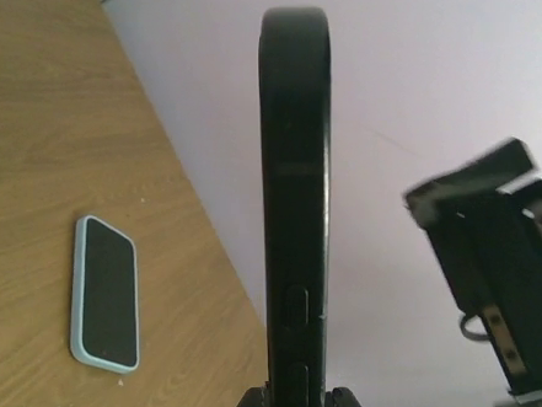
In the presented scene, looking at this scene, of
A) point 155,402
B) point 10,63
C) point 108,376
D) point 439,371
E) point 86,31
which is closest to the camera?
point 108,376

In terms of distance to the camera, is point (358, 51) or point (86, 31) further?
point (358, 51)

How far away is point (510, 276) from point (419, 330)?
60.5cm

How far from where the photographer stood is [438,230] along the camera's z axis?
0.256 m

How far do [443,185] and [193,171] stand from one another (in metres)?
0.654

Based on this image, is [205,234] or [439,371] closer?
[205,234]

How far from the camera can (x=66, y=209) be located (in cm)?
48.2

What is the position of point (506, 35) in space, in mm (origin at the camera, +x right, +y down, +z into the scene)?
(336, -239, 685)

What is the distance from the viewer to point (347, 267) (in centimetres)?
79.9

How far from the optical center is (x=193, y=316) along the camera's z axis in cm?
60.4

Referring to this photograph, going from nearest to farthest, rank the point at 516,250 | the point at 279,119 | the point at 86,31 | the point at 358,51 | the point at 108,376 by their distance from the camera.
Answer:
the point at 279,119
the point at 516,250
the point at 108,376
the point at 86,31
the point at 358,51

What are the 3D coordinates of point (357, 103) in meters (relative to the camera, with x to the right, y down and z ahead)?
(0.133, -0.152, 0.750)

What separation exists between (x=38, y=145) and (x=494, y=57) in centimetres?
60.7

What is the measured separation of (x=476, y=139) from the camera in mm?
719

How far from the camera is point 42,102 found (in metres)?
0.521

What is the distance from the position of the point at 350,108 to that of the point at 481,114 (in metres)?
0.194

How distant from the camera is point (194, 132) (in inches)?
31.92

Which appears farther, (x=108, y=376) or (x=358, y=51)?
(x=358, y=51)

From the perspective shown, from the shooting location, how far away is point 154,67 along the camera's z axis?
806 mm

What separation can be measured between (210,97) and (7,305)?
0.501 m

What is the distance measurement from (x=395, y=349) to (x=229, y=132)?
46.4 cm

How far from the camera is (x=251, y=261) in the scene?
2.679 feet

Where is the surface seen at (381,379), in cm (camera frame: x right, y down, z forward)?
(19.7, 31.2, 82.5)
